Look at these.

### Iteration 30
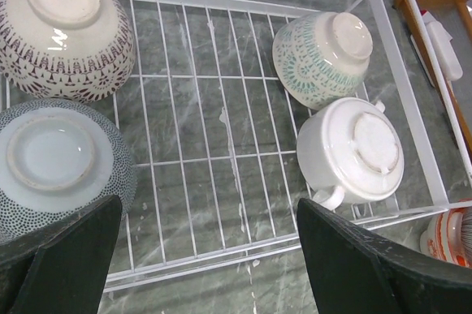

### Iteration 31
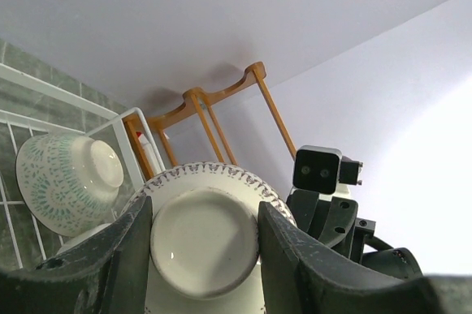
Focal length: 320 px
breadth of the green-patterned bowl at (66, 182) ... 9.9 cm
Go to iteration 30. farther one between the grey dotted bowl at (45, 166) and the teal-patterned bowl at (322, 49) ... the teal-patterned bowl
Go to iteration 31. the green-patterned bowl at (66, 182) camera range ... 29.1 cm
